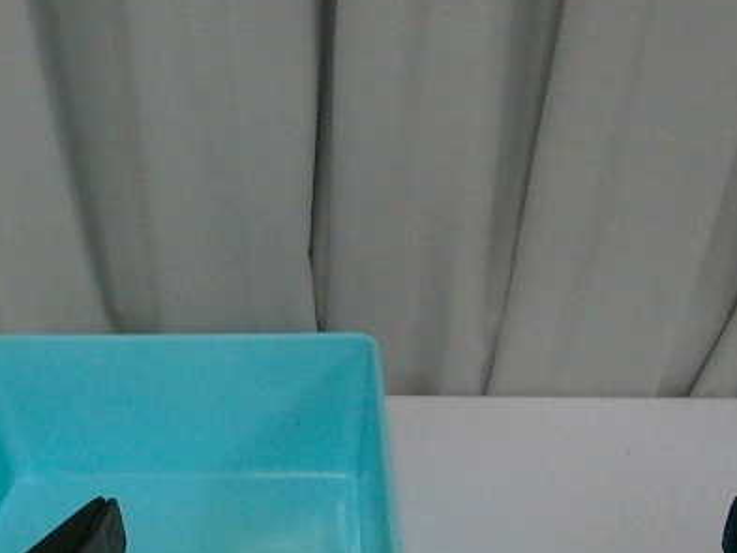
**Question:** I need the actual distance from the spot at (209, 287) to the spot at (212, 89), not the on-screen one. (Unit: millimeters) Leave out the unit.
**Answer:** 134

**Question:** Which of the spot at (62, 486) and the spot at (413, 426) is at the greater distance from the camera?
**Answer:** spot at (413, 426)

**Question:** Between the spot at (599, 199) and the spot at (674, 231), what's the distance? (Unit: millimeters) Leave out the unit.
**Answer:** 59

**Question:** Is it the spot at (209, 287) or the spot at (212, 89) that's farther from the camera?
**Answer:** spot at (209, 287)

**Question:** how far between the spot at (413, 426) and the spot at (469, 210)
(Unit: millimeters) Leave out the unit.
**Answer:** 159

